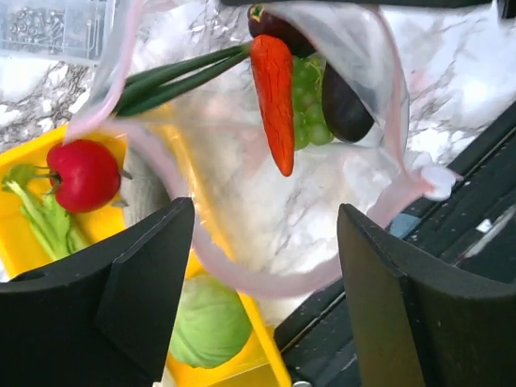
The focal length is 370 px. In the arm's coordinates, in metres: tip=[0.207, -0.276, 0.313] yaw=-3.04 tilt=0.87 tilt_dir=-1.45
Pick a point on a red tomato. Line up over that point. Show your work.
Red tomato: pixel (86, 184)
Going straight down, the gripper lands at: (281, 179)
Error right in the picture ≈ -0.204 m
Error up in the picture ≈ 0.000 m
Picture right, in the arm's axes = (cos(yaw), sin(yaw)) = (cos(-3.04), sin(-3.04)) = (-0.995, -0.101)
Picture up, in the arm's axes = (-sin(yaw), cos(yaw)) = (0.101, -0.995)
Move = error right × picture right + error up × picture up = -0.204 × (-0.995, -0.101) + 0.000 × (0.101, -0.995) = (0.203, 0.021) m
Goal = tip + move = (0.207, -0.276) + (0.203, 0.021) = (0.410, -0.255) m
Length of the move = √(0.203² + 0.021²) = 0.204 m
Lined up to begin with (within 0.02 m)? 0.204 ≥ 0.02, so no
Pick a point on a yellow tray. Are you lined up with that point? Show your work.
Yellow tray: pixel (258, 365)
Going straight down, the gripper lands at: (281, 179)
Error right in the picture ≈ -0.031 m
Error up in the picture ≈ -0.231 m
Picture right, in the arm's axes = (cos(yaw), sin(yaw)) = (cos(-3.04), sin(-3.04)) = (-0.995, -0.101)
Picture up, in the arm's axes = (-sin(yaw), cos(yaw)) = (0.101, -0.995)
Move = error right × picture right + error up × picture up = -0.031 × (-0.995, -0.101) + (-0.231) × (0.101, -0.995) = (0.008, 0.233) m
Goal = tip + move = (0.207, -0.276) + (0.008, 0.233) = (0.215, -0.043) m
Length of the move = √(0.008² + 0.233²) = 0.233 m
Lined up (within 0.02 m)? 0.233 ≥ 0.02, so no
